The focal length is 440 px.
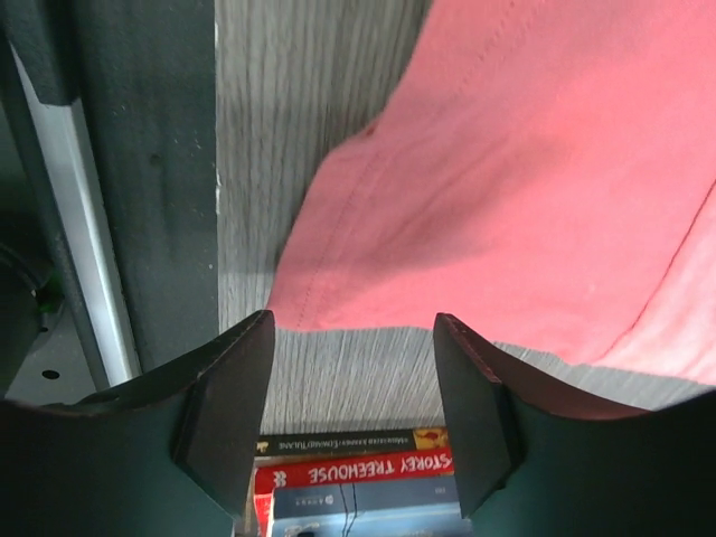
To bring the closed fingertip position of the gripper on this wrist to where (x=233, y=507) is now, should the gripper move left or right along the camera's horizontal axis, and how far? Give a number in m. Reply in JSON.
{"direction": "left", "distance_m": 0.027}

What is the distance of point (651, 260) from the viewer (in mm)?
192

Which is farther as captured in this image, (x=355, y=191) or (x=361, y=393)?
(x=361, y=393)

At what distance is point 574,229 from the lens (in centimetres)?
17.5

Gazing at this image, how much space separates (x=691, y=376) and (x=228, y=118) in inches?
11.66

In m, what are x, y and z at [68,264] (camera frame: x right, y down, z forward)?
(-0.102, -0.001, 0.152)

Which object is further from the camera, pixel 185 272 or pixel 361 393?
pixel 361 393

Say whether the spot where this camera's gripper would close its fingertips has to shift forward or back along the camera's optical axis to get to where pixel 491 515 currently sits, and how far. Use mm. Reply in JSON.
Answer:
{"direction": "back", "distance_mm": 64}

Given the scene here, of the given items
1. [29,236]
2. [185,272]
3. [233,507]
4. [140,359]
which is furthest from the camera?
[140,359]

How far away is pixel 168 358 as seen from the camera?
0.217 m

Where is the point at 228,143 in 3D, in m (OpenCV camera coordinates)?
(-0.040, -0.038, 0.132)

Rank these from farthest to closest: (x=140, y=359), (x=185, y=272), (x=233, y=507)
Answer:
1. (x=140, y=359)
2. (x=185, y=272)
3. (x=233, y=507)

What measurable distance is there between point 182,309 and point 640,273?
0.681ft

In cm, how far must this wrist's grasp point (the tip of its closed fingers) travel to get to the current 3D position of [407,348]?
7.1

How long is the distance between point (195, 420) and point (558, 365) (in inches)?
8.57

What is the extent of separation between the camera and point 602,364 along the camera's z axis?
0.779 ft

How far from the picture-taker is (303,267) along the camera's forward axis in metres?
0.162

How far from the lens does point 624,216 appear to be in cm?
17.4

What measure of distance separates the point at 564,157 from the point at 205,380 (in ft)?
0.443

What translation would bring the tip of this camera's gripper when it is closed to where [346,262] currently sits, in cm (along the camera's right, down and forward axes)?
(-0.2, -2.0, 1.6)

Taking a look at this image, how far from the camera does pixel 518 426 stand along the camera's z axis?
70mm

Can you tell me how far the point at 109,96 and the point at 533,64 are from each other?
128 millimetres

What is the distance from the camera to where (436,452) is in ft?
0.825

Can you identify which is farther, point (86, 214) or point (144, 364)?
point (144, 364)

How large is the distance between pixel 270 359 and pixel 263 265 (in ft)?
0.130

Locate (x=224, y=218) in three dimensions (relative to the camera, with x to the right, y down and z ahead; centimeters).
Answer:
(-4.6, -1.7, 14.9)

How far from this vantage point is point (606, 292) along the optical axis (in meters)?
0.202
